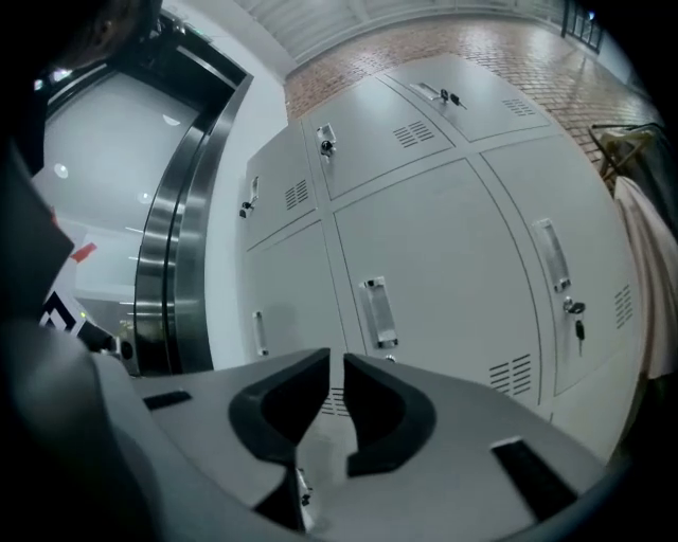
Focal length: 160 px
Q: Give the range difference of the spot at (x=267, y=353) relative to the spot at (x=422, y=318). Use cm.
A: The spot at (x=267, y=353) is farther by 12.8 centimetres.
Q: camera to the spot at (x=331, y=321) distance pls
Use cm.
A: The spot at (x=331, y=321) sits about 26.7 centimetres away.
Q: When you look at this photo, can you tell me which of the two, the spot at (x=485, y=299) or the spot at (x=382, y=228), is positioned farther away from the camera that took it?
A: The spot at (x=382, y=228) is the farther one.
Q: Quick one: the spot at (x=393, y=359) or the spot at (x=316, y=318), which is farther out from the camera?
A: The spot at (x=316, y=318) is further away.
